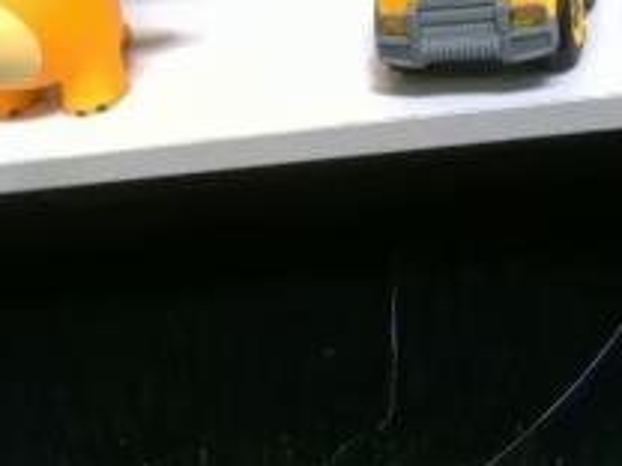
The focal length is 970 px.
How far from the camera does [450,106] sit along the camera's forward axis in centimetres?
29.8

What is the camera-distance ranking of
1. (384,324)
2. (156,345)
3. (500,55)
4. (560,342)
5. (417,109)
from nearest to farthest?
(500,55)
(417,109)
(560,342)
(384,324)
(156,345)

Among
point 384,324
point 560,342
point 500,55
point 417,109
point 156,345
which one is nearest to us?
point 500,55

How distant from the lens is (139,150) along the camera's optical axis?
0.327 meters

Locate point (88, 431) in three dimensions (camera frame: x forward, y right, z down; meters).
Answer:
(0.354, -0.078, 0.071)

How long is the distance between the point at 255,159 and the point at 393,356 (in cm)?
8.7

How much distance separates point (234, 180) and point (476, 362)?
7.32 inches

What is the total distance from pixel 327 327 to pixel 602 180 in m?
0.135

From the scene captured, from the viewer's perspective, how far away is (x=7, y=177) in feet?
1.130

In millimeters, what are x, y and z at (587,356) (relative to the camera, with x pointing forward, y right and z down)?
(321, 93, 42)

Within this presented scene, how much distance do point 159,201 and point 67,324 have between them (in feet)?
0.289

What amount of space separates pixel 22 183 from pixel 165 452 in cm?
10.5

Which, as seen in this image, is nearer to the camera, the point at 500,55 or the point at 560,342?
the point at 500,55

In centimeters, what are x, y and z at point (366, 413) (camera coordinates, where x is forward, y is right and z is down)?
(32.6, 1.9, 6.0)

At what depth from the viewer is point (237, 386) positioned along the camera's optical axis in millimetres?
354

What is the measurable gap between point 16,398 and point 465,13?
22.5 cm

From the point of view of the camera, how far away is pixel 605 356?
1.046 ft

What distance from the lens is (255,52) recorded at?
369mm

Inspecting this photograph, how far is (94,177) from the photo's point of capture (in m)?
0.337

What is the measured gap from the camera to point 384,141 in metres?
0.307

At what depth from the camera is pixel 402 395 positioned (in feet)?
1.077

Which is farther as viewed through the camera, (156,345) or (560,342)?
(156,345)

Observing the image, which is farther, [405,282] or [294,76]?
[405,282]
